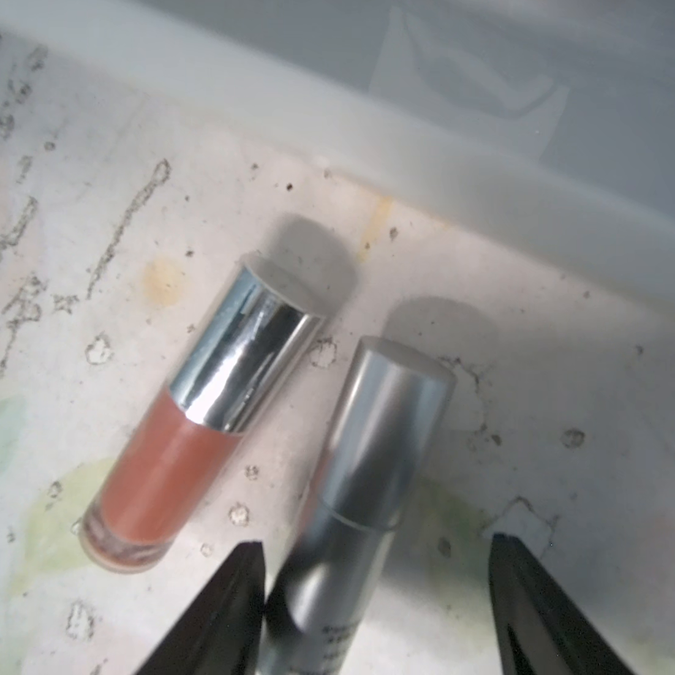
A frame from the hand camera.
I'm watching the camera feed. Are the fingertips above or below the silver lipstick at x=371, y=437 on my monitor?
below

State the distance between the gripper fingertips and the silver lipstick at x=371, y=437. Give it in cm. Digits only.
3.0

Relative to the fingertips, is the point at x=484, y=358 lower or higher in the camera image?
higher

